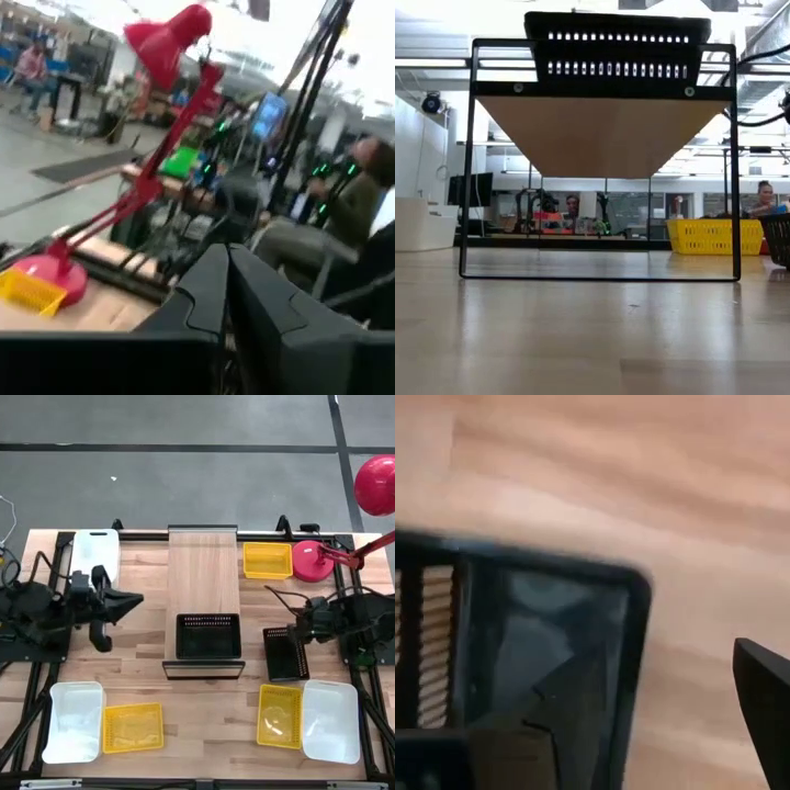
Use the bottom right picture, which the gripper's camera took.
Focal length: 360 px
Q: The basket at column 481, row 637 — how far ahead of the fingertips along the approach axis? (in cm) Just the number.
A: 6.5
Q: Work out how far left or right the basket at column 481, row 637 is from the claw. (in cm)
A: left 9.2
